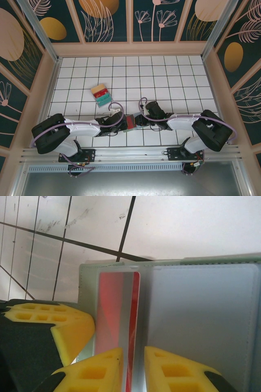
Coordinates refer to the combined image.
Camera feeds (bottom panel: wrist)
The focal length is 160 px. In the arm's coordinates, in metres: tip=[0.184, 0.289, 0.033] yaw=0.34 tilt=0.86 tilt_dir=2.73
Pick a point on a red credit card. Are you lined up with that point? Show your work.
Red credit card: at (109, 314)
Spot straight below the gripper: (154, 347)
Error right in the picture ≈ -0.031 m
Error up in the picture ≈ 0.023 m
Picture right, in the arm's axes = (cos(yaw), sin(yaw)) = (cos(0.34), sin(0.34)) = (0.943, 0.333)
Picture up, in the arm's axes = (-sin(yaw), cos(yaw)) = (-0.333, 0.943)
Move = error right · picture right + error up · picture up = -0.031 · (0.943, 0.333) + 0.023 · (-0.333, 0.943) = (-0.037, 0.011) m
New position = tip + move = (0.184, 0.289) + (-0.037, 0.011) = (0.147, 0.300) m
Distance to move = √((-0.037)² + 0.011²) = 0.039 m
Lined up (within 0.02 m)? 0.039 ≥ 0.02, so no
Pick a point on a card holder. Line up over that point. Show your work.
Card holder: at (86, 290)
Spot straight below the gripper: (154, 347)
Error right in the picture ≈ -0.069 m
Error up in the picture ≈ 0.045 m
Picture right, in the arm's axes = (cos(yaw), sin(yaw)) = (cos(0.34), sin(0.34)) = (0.943, 0.333)
Picture up, in the arm's axes = (-sin(yaw), cos(yaw)) = (-0.333, 0.943)
Move = error right · picture right + error up · picture up = -0.069 · (0.943, 0.333) + 0.045 · (-0.333, 0.943) = (-0.080, 0.019) m
New position = tip + move = (0.184, 0.289) + (-0.080, 0.019) = (0.104, 0.308) m
Distance to move = √((-0.080)² + 0.019²) = 0.082 m
Lined up before the move (within 0.02 m)? 0.082 ≥ 0.02, so no
